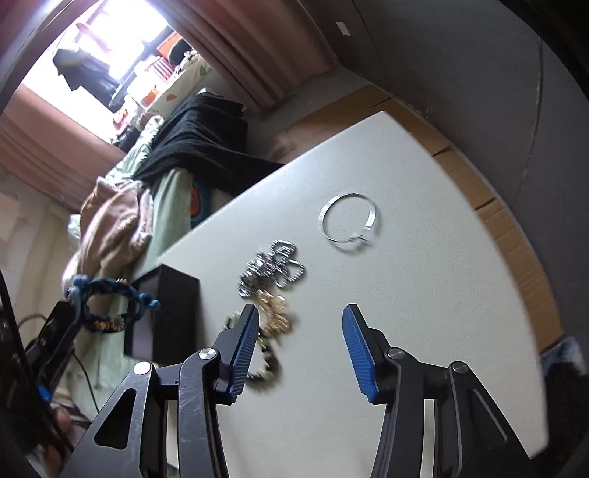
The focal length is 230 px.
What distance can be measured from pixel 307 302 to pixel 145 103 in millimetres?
2013

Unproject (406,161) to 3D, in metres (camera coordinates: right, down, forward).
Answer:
(0.098, -0.082, 0.176)

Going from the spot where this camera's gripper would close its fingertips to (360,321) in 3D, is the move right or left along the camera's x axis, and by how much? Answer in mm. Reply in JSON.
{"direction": "right", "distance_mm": 27}

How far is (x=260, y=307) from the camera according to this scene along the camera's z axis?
0.205 metres

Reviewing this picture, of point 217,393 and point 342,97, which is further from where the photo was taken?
point 342,97

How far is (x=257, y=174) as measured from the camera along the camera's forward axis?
2.630 ft

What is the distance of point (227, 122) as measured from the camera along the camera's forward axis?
0.910 metres

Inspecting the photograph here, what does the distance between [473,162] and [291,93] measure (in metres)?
1.269

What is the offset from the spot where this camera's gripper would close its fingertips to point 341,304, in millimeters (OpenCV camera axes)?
(32, 2, 37)

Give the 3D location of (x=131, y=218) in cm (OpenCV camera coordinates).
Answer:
(-40.7, -8.3, 44.6)

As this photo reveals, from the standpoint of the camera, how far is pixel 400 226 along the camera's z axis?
0.528 feet

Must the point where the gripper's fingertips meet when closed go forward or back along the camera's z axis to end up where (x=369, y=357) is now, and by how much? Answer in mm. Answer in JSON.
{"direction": "back", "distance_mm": 54}

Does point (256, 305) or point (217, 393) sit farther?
point (256, 305)

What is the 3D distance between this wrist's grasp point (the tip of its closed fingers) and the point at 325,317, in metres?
0.046

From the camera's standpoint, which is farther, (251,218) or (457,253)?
(251,218)

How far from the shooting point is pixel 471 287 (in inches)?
4.55

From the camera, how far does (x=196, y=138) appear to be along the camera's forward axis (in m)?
0.674

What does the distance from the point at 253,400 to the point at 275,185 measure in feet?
0.752

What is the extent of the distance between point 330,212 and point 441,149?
69.4cm

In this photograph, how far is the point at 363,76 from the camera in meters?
0.964

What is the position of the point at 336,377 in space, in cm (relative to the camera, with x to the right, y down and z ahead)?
(2.8, 8.9, 14.5)

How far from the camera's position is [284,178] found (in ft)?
0.835

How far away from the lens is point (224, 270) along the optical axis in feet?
0.824

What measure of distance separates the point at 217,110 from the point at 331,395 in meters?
1.136

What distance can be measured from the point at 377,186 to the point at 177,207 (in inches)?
19.26

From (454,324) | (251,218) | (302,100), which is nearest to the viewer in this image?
(454,324)

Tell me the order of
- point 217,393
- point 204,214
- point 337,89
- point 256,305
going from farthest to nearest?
point 337,89
point 204,214
point 256,305
point 217,393
